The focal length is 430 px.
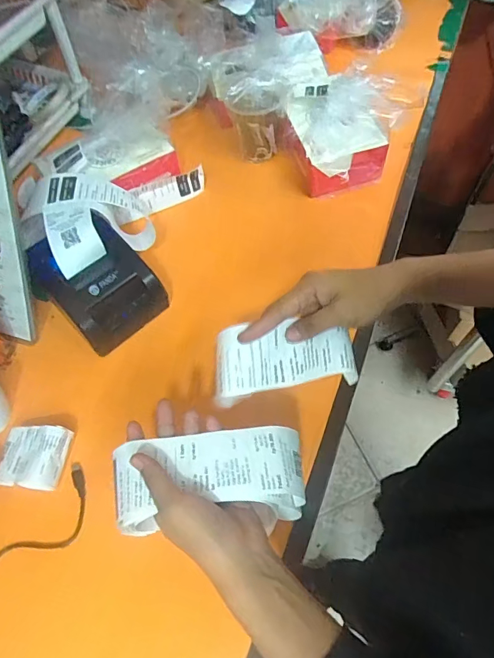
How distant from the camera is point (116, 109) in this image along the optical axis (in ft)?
2.360

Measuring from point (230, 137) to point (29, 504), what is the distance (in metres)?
0.587

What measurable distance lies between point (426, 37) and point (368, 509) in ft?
3.493

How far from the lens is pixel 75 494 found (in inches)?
17.11

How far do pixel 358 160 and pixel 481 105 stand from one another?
2.370ft

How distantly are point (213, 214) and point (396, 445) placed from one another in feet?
2.989

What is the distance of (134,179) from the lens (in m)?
0.610

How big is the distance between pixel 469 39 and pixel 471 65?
7.2cm

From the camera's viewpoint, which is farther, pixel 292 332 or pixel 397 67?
pixel 397 67

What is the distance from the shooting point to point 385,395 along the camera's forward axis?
52.35 inches

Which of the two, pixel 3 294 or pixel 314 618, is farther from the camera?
pixel 3 294

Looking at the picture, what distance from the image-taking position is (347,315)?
1.079 feet

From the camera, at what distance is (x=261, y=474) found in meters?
0.315

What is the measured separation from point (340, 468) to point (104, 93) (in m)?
1.040

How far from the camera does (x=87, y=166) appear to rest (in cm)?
59.0

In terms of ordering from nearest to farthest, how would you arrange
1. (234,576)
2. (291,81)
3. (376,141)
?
1. (234,576)
2. (376,141)
3. (291,81)

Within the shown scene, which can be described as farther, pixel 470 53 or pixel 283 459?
pixel 470 53

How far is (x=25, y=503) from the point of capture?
0.427m

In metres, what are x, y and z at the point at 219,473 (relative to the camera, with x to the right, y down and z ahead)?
(-0.021, 0.107, 0.314)

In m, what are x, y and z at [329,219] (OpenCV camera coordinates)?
(0.123, -0.164, 0.639)

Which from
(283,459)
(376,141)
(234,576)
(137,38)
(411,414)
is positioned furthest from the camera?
(411,414)

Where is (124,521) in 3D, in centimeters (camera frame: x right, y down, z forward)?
(-8.7, 13.8, 30.4)

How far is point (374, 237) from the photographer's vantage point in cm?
64.6
